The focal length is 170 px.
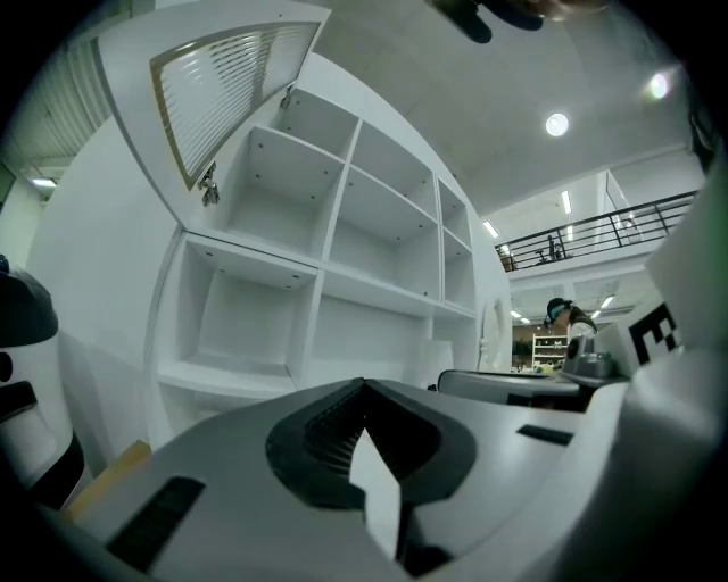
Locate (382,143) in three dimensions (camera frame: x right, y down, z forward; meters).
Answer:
(0.084, -0.629, 0.593)

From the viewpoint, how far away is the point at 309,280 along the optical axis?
37.9 cm

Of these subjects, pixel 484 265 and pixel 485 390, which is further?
pixel 484 265

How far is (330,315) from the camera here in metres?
0.606

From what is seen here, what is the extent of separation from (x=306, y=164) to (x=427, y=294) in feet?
1.891

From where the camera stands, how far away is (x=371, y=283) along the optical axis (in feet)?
1.308

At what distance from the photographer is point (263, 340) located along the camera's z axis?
0.468m

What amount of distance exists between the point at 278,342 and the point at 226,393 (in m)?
0.252

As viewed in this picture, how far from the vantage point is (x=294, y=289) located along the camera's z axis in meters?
0.502

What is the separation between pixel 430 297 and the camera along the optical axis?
0.576 metres

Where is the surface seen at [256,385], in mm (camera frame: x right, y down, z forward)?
(-219, 194, 295)

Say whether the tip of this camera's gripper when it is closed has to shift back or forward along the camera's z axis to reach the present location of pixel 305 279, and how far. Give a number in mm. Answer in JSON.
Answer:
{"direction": "forward", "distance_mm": 263}

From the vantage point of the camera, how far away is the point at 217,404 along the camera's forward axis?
0.349m

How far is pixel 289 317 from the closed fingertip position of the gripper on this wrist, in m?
0.477

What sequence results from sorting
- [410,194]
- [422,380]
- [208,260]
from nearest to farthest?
[208,260], [422,380], [410,194]

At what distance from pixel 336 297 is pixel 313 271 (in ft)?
0.968

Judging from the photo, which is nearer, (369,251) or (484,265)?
(369,251)

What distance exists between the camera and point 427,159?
1.254m

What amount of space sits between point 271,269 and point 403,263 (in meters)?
0.554

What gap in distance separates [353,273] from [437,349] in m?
0.510

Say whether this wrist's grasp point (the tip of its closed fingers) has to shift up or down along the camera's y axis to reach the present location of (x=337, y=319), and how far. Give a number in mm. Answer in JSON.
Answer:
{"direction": "down", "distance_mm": 50}

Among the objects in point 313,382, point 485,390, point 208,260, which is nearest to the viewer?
point 485,390

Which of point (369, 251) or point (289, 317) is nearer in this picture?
point (289, 317)

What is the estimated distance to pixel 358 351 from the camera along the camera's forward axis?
64.7 centimetres

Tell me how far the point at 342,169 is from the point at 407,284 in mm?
476

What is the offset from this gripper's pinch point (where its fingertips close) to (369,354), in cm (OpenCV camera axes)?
(1.7, 19.8, 55.9)

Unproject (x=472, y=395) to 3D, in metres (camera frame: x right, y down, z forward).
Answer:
(0.073, 0.069, 0.093)
